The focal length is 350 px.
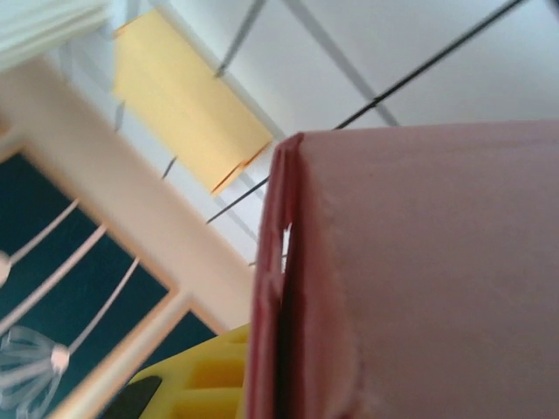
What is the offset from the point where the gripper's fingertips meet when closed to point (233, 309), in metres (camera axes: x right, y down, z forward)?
(-0.078, 0.136, 0.504)

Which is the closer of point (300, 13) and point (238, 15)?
point (300, 13)

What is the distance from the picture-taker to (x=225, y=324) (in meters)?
0.59

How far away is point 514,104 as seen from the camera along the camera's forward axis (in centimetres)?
17.8

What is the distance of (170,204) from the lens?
58.4cm

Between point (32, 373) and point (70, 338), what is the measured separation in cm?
5.7

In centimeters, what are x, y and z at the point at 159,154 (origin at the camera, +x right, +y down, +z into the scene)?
(-17.2, -8.2, 50.0)

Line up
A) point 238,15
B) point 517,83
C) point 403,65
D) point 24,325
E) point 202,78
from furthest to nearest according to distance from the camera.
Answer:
1. point 24,325
2. point 202,78
3. point 238,15
4. point 403,65
5. point 517,83

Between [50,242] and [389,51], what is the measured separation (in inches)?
20.38

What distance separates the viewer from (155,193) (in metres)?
0.58

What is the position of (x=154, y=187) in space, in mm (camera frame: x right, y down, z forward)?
(-207, -41, 577)

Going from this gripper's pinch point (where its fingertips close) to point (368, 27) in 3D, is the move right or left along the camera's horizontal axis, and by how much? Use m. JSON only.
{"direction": "right", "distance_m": 0.050}

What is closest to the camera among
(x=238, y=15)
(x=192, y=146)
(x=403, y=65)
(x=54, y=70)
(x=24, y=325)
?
(x=403, y=65)

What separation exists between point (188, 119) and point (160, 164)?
243mm

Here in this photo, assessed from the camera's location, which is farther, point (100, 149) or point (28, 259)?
point (100, 149)

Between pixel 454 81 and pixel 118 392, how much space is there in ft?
1.84

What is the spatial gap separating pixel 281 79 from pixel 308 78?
0.03m

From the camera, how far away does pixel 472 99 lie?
188 mm

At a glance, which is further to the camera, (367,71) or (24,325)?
(24,325)

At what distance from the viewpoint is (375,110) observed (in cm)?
23.1

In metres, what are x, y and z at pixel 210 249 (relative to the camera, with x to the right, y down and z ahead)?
(-0.116, 0.066, 0.601)

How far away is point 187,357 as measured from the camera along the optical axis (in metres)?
0.07

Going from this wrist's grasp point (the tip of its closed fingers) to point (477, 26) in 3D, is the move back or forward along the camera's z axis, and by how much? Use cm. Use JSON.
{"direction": "forward", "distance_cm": 7.0}

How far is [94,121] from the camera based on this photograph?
0.55 m

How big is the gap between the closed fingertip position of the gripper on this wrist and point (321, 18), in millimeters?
193

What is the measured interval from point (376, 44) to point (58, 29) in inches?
11.15

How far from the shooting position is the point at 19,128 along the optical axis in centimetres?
51.2
